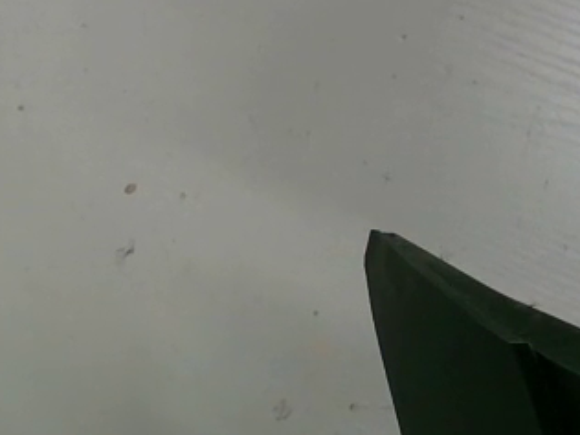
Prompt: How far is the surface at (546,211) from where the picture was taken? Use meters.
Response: 0.261 metres

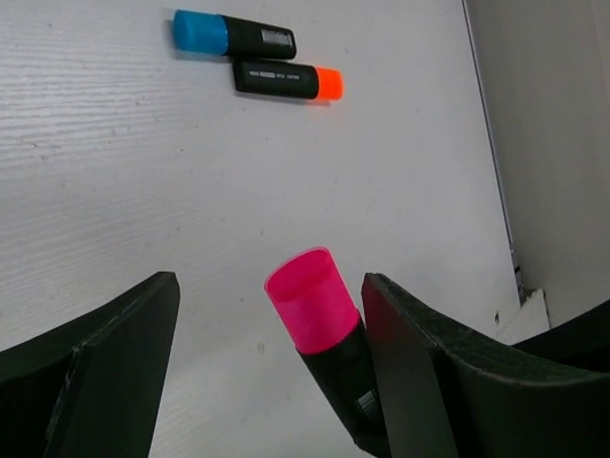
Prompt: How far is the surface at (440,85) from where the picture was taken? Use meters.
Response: 0.549 metres

